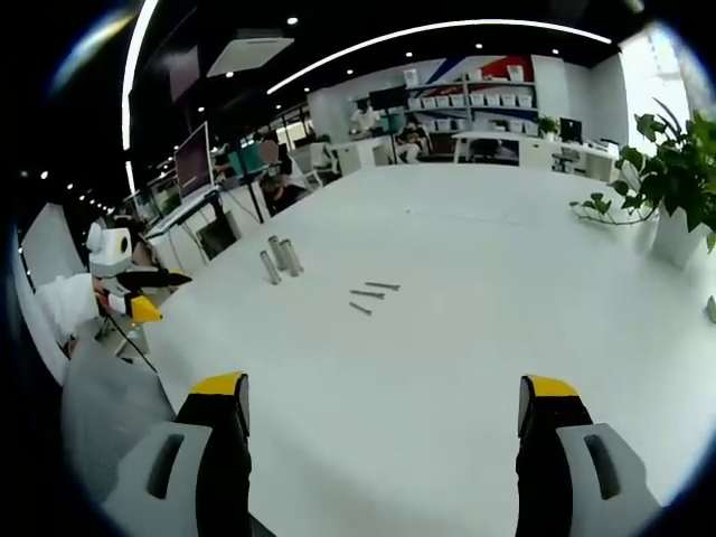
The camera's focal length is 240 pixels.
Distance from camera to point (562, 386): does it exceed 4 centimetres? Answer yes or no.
yes
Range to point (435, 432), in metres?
approx. 0.161 metres
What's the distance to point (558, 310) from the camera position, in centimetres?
approx. 22.4 centimetres
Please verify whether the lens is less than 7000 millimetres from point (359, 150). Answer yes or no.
yes
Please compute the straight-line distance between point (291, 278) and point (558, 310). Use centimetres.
approx. 41.2 centimetres
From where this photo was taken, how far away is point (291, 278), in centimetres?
approx. 40.3 centimetres
